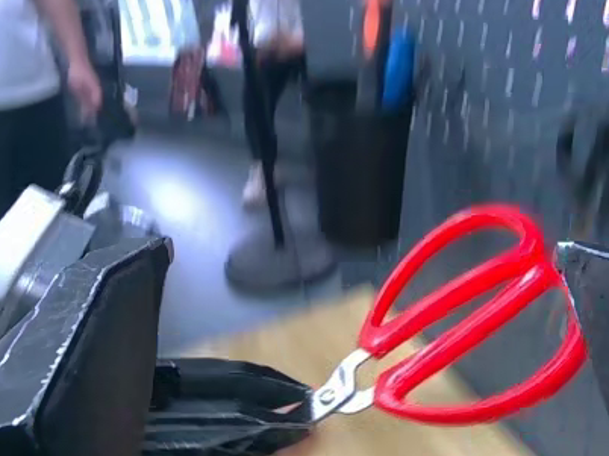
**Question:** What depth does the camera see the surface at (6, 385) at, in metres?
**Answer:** 0.065m

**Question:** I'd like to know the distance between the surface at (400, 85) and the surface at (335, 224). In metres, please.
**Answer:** 0.105m

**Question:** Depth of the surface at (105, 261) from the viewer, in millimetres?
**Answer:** 87mm

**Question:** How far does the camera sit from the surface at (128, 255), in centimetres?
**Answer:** 9.0cm

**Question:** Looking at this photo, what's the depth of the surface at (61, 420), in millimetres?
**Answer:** 65mm

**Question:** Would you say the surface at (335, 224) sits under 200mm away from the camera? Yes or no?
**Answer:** No

